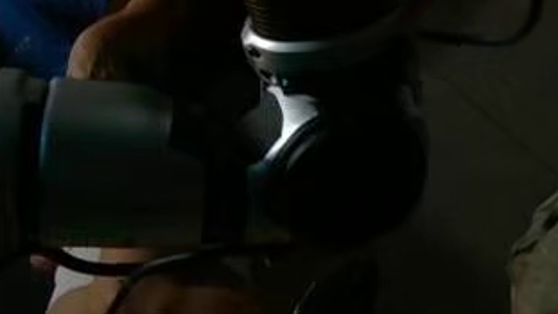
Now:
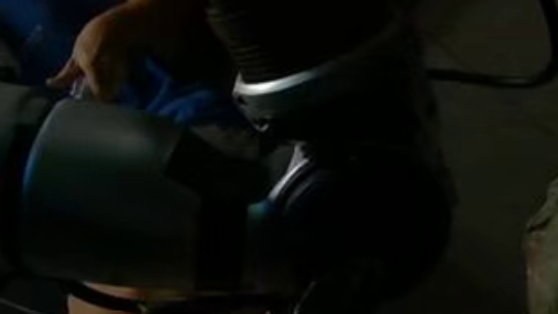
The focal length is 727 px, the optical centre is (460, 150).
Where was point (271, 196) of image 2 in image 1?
moved
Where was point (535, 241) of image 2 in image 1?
[520, 264]
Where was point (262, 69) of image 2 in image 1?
moved
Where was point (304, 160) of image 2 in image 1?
moved
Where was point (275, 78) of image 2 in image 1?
moved
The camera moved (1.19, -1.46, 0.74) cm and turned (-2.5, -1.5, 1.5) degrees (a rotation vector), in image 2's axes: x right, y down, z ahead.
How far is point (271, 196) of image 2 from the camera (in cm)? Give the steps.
Match in image 1: it moved, so can't triangulate
Estimated depth ~ 25.1 cm
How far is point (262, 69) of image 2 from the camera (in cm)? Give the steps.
Match in image 1: it moved, so can't triangulate
Estimated depth ~ 23.7 cm
